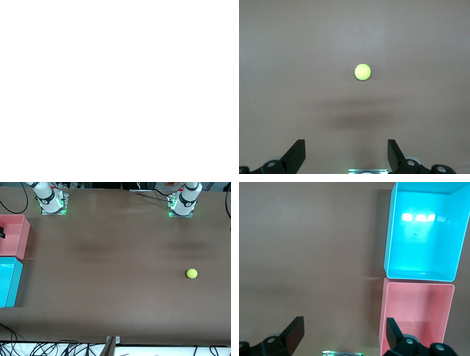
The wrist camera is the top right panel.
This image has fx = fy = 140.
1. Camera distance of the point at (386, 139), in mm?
628 millimeters
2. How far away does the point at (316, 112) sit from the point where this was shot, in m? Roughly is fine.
0.62 meters
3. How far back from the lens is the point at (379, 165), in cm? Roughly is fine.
65 centimeters
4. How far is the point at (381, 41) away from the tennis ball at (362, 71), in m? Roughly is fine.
0.15 meters
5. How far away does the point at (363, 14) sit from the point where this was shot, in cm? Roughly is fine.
55 centimeters
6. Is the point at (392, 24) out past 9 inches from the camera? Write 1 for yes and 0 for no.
1
